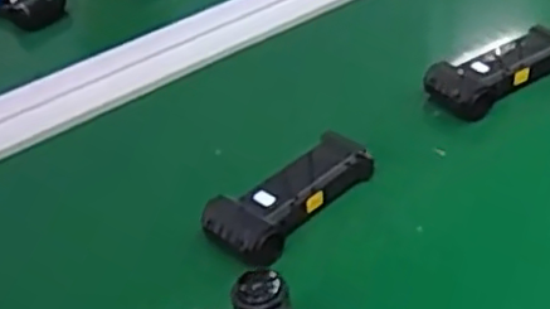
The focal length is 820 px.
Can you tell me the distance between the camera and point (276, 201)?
0.694 meters

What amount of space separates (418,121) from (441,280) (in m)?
0.238

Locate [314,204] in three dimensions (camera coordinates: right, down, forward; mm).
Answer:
(34, 43, 704)

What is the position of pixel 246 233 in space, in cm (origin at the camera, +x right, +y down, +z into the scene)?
(-2.4, 6.5, 67.5)

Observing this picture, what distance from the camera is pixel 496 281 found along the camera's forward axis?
1.979ft

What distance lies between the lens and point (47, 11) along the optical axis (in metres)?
1.097

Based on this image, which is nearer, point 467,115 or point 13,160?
point 467,115

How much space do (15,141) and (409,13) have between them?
3.095ft

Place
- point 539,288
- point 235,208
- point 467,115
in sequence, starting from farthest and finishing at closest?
1. point 467,115
2. point 235,208
3. point 539,288

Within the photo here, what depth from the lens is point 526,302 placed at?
1.932 ft

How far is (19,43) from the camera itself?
1.094 metres

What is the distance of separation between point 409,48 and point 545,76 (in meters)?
0.875

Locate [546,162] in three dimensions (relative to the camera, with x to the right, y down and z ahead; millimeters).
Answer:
(240, 7, 713)

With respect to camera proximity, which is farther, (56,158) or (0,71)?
(0,71)

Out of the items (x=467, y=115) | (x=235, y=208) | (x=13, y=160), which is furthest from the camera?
(x=13, y=160)

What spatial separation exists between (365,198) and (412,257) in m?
0.096

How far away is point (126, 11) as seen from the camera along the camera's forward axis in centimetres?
114.4

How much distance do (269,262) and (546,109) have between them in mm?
320

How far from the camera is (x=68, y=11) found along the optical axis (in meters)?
1.114

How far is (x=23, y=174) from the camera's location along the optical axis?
922 mm

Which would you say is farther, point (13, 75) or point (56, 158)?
point (13, 75)

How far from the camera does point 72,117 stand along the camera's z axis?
3.055 feet

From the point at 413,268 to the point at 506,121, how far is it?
0.226m
